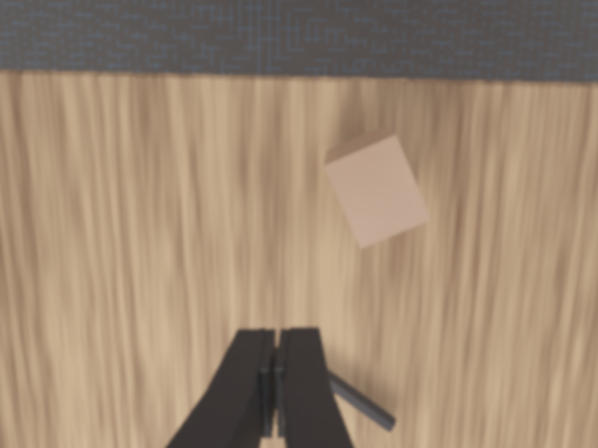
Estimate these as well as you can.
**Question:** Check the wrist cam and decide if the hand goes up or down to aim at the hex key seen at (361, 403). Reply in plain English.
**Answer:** Should be down.

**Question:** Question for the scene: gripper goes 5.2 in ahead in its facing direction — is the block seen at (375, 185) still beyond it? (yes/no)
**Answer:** no

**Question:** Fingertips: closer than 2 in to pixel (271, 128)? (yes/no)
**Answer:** no

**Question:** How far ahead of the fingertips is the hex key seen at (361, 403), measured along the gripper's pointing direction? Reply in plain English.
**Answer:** 5 in.

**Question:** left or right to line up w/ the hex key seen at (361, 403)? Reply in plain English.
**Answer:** From what I can see, right.

